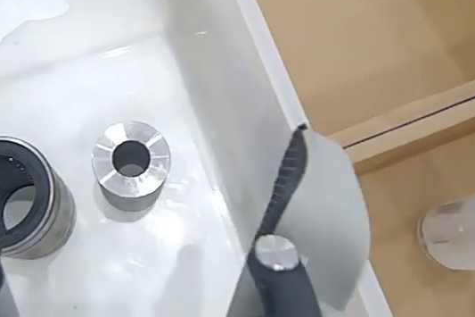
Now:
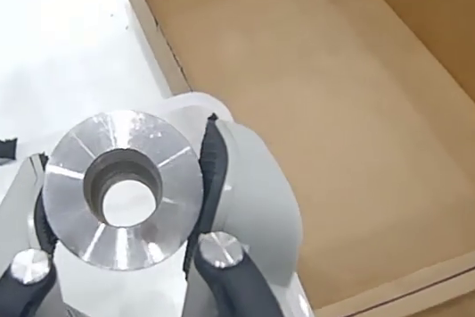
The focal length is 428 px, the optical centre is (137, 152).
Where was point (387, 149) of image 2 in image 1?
[363, 2]
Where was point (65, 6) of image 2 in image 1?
out of view
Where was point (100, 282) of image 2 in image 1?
[59, 139]
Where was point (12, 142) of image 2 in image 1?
out of view
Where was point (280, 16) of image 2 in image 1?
out of view
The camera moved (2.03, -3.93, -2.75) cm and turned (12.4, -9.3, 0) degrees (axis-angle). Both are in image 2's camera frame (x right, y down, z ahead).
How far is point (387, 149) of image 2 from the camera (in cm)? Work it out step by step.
Match in image 1: (363, 2)
Lens distortion: too large to triangulate
Depth by eye ≈ 29.5 cm
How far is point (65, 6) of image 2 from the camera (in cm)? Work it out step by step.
Match in image 1: out of view, so can't triangulate
Depth by eye ≈ 42.6 cm
